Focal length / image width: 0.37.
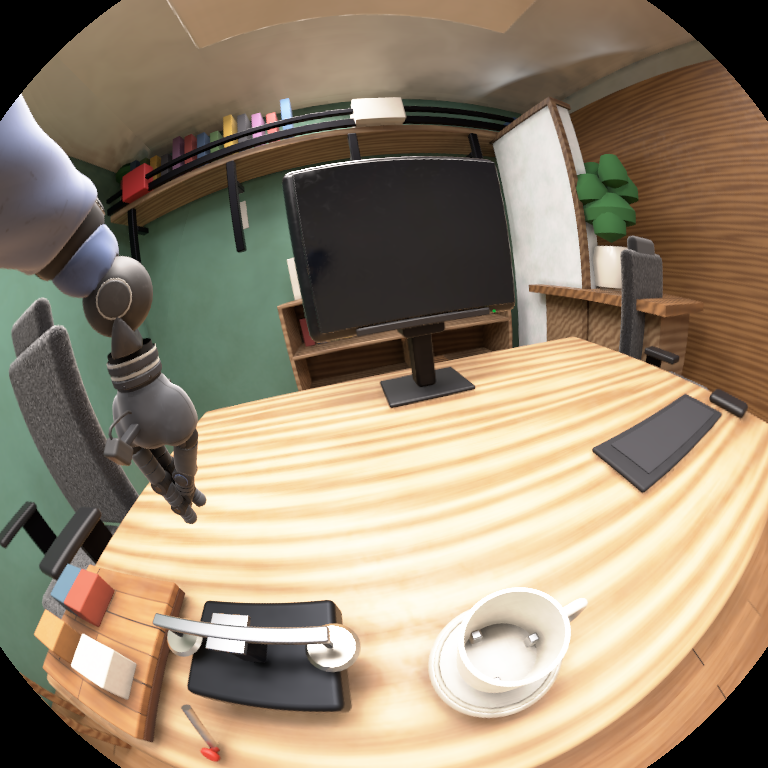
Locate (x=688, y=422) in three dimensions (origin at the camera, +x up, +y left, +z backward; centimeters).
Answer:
(-9.0, -71.3, -37.1)

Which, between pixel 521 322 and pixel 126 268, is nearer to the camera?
pixel 126 268

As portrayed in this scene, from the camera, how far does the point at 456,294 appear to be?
2.194 ft

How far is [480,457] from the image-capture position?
51.1cm

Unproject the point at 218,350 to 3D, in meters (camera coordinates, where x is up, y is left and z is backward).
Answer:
(0.290, 1.434, -2.129)

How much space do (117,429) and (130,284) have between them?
15.5 cm

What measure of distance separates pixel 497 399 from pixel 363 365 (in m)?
1.702

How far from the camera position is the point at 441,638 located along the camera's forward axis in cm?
19.3

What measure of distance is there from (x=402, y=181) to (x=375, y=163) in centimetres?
8.0

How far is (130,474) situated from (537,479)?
245.5 cm

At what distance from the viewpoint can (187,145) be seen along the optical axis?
115.2 centimetres

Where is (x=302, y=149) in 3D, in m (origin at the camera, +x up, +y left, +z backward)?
(1.653, 0.574, -1.431)

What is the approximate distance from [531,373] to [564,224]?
1.205 m

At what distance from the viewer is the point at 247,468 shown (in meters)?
0.590

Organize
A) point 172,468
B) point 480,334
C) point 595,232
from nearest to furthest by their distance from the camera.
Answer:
1. point 172,468
2. point 595,232
3. point 480,334

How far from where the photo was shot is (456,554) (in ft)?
1.066

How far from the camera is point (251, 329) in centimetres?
212.4

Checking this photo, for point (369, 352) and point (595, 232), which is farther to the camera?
point (369, 352)

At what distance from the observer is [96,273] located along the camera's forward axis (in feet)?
0.420

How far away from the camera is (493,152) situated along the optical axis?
68.89 inches

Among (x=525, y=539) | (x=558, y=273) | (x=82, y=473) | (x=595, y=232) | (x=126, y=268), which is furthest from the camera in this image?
(x=558, y=273)

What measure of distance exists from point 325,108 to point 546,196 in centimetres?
192.8

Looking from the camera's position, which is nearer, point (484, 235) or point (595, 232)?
point (484, 235)
